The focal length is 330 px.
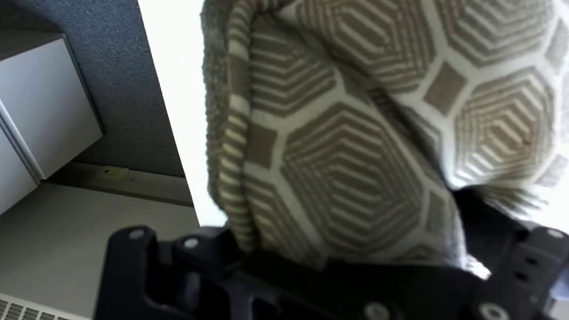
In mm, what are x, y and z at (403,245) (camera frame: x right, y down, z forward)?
(34, 25, 94)

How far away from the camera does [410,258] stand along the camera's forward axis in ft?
0.31

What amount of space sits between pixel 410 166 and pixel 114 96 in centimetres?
126.2

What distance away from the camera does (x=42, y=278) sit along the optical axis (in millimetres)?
950

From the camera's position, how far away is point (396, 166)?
3.62 inches

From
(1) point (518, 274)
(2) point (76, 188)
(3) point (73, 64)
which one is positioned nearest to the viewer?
(1) point (518, 274)

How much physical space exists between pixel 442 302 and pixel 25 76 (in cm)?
115.7

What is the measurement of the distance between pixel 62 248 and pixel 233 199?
1.21 m

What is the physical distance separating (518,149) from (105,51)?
118.5cm

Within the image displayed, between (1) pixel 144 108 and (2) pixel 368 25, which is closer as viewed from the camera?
(2) pixel 368 25

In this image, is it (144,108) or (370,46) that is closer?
(370,46)

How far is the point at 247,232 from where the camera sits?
9.8 centimetres

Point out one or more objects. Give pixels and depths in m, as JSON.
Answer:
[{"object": "patterned pillow", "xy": [355, 173], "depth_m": 0.091}]

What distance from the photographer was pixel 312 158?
9.1 cm

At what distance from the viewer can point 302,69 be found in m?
0.09

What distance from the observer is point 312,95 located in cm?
9.1

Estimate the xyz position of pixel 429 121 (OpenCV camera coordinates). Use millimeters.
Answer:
(42, -11, 96)

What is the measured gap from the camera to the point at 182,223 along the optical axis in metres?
1.11
